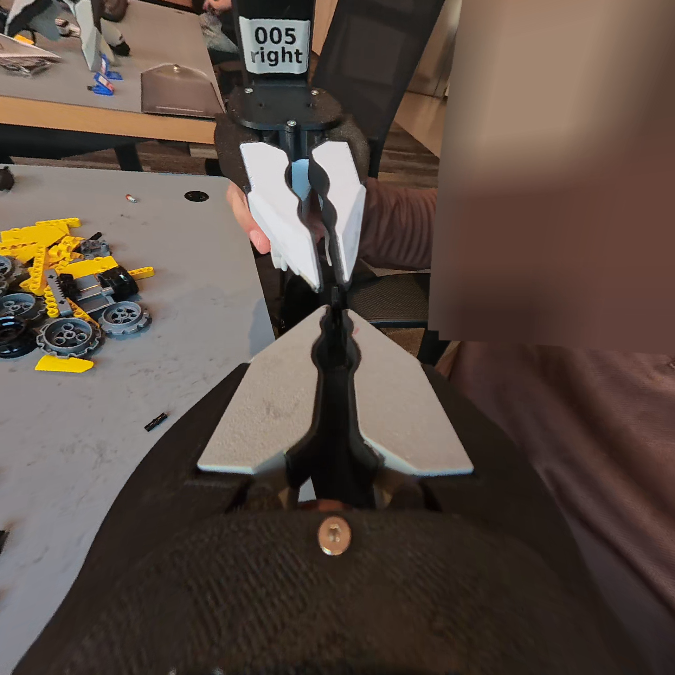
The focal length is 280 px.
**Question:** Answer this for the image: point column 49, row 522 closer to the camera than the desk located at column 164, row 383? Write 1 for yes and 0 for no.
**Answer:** 1

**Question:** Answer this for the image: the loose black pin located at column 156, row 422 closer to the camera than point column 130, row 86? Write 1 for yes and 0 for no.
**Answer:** 1

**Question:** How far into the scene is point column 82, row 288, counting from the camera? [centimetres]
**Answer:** 28.2 centimetres

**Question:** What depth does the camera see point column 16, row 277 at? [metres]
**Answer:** 0.272 metres

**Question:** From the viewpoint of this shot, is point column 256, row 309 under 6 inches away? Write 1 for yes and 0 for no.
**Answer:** 0

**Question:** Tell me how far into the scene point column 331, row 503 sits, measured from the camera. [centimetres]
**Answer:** 21.5 centimetres

